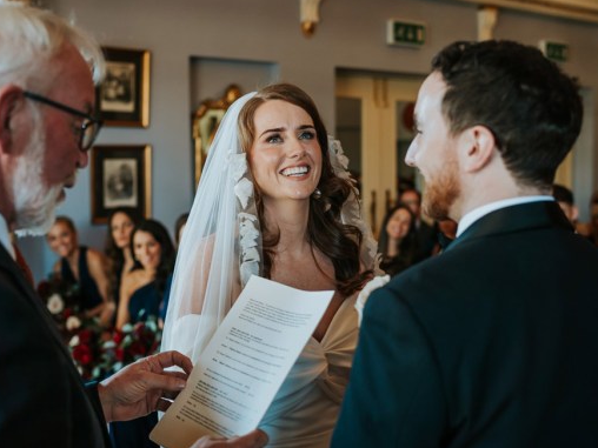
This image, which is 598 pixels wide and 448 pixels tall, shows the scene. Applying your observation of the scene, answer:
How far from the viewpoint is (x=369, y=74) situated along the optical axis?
26.9ft

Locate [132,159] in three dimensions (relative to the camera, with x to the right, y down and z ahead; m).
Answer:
(-1.48, -0.58, 6.27)

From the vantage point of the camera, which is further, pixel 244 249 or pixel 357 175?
pixel 357 175

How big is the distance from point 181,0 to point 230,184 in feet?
14.0

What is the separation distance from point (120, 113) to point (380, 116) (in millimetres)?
3416

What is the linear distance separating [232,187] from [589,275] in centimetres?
157

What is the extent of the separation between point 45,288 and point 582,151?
8.00 metres

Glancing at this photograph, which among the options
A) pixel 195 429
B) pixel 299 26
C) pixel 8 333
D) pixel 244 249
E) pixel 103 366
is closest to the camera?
pixel 8 333

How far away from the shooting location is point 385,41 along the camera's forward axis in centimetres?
798

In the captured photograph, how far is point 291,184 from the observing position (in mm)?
2584

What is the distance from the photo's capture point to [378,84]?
838 cm

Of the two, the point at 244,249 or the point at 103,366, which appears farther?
the point at 103,366

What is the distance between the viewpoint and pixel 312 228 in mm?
2751

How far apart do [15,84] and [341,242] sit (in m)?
1.68

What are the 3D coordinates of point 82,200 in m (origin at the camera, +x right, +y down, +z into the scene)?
(-1.85, -0.20, 6.05)

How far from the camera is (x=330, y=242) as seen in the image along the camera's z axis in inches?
108

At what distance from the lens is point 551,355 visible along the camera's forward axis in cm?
126

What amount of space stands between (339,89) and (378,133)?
0.78 meters

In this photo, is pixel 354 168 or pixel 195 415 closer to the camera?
pixel 195 415

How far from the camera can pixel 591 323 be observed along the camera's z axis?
1.30 meters

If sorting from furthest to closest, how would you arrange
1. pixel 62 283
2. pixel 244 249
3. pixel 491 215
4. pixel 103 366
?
1. pixel 62 283
2. pixel 103 366
3. pixel 244 249
4. pixel 491 215

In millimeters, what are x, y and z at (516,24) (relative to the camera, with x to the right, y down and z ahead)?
(2811, -2591, 9195)

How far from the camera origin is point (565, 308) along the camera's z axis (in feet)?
4.20
